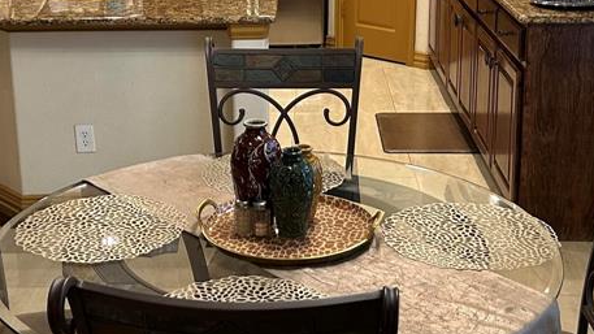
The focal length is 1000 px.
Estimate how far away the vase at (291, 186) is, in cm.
211.7
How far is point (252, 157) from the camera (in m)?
2.10
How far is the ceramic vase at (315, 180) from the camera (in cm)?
225.8
